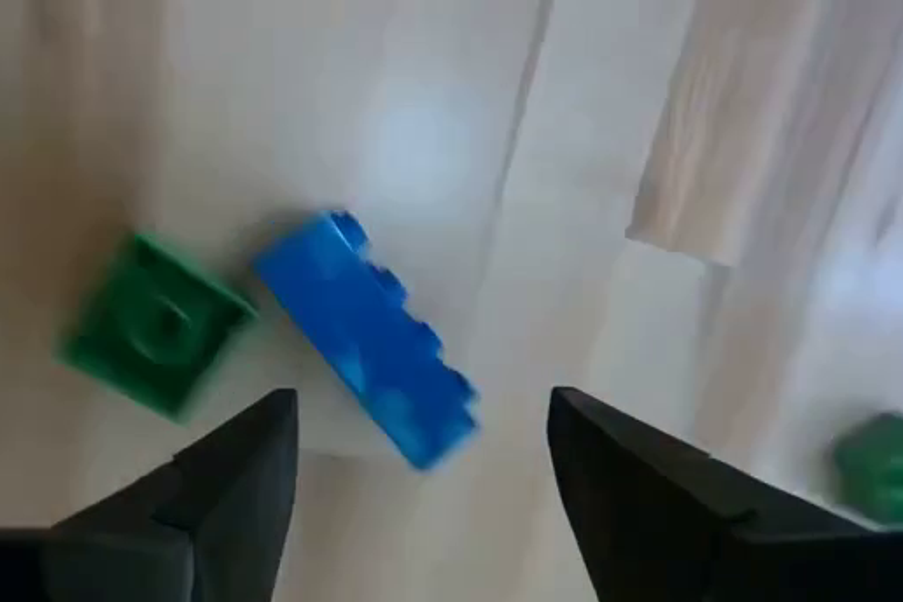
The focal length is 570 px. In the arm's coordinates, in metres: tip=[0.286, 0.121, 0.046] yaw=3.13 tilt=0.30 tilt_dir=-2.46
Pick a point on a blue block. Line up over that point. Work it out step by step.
Blue block: pixel (368, 370)
Where the gripper would land: (393, 383)
Error right in the picture: about -0.005 m
Error up in the picture: about 0.003 m
Picture right, in the arm's axes = (cos(yaw), sin(yaw)) = (cos(3.13), sin(3.13)) = (-1.000, 0.012)
Picture up, in the arm's axes = (-sin(yaw), cos(yaw)) = (-0.012, -1.000)
Move = error right * picture right + error up * picture up = -0.005 * (-1.000, 0.012) + 0.003 * (-0.012, -1.000) = (0.005, -0.003) m
Target = tip + move = (0.286, 0.121) + (0.005, -0.003) = (0.291, 0.118) m
Length of the move = sqrt(0.005^2 + (-0.003)^2) = 0.006 m
Lined up already (within 0.02 m)? 0.006 < 0.02, so yes
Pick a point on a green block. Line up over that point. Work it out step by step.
Green block: pixel (158, 328)
Where the gripper would land: (393, 383)
Error right in the picture: about -0.051 m
Error up in the picture: about 0.014 m
Picture right, in the arm's axes = (cos(yaw), sin(yaw)) = (cos(3.13), sin(3.13)) = (-1.000, 0.012)
Picture up, in the arm's axes = (-sin(yaw), cos(yaw)) = (-0.012, -1.000)
Move = error right * picture right + error up * picture up = -0.051 * (-1.000, 0.012) + 0.014 * (-0.012, -1.000) = (0.051, -0.015) m
Target = tip + move = (0.286, 0.121) + (0.051, -0.015) = (0.337, 0.106) m
Length of the move = sqrt(0.051^2 + (-0.015)^2) = 0.053 m
Lined up already (within 0.02 m)? 0.053 >= 0.02, so no
